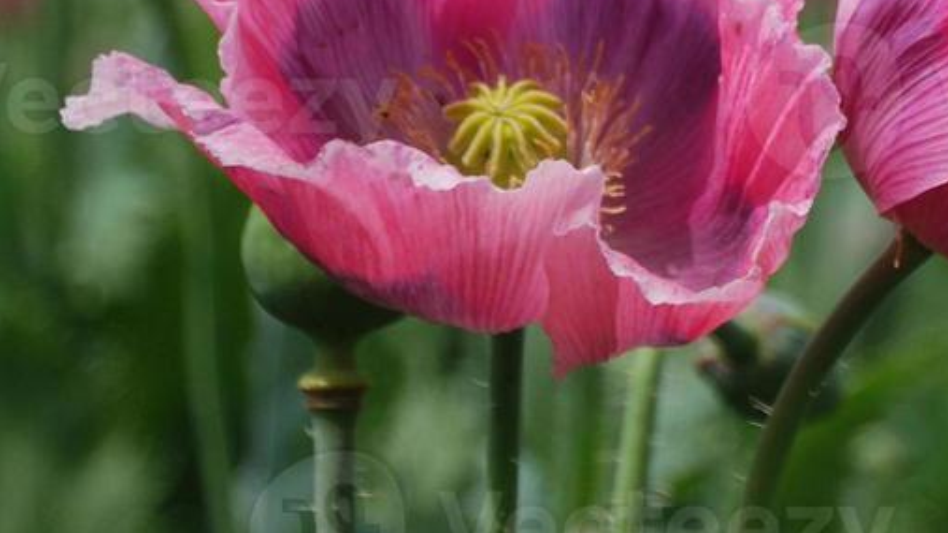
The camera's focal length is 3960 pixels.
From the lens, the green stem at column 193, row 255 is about 72 centimetres away.
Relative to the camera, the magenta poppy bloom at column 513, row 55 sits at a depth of 54 centimetres.
